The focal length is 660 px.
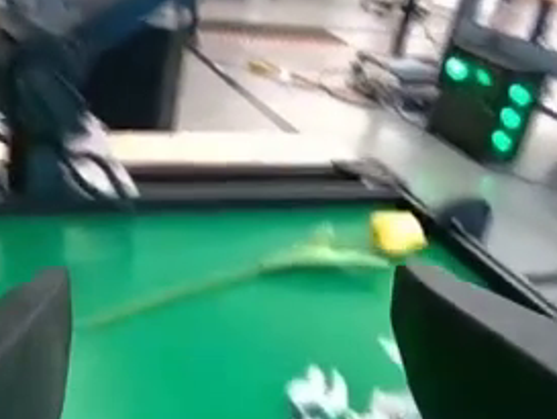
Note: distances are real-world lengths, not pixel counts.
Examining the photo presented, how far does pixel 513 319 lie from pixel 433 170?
3164mm

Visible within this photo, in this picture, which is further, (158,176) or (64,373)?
(158,176)

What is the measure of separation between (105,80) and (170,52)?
0.918 ft

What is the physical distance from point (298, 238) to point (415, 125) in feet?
10.521

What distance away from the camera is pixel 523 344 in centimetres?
8.1

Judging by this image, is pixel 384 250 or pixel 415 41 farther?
pixel 415 41

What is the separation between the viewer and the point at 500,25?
3.707 meters

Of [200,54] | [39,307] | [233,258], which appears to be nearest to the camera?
[39,307]

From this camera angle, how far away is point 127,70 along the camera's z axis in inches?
97.38

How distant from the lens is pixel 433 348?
97mm

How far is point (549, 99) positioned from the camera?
3.693 meters

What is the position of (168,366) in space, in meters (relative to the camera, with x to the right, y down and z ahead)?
(-0.072, 0.100, 0.420)

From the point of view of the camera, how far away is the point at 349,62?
4471 mm

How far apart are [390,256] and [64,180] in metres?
0.295

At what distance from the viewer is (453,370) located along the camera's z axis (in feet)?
0.303

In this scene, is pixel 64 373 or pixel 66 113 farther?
pixel 66 113

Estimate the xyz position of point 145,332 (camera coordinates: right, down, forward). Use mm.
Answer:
(-91, 84, 445)

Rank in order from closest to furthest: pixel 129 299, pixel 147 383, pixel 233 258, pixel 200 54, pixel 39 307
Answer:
pixel 39 307 < pixel 147 383 < pixel 129 299 < pixel 233 258 < pixel 200 54

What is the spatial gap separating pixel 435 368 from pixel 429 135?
3.616 meters

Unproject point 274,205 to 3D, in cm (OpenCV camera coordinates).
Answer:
(-0.7, -0.4, 64.9)

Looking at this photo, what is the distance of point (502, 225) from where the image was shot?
9.159 feet

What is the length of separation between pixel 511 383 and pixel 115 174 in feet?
1.721

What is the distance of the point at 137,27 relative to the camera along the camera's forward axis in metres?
0.549
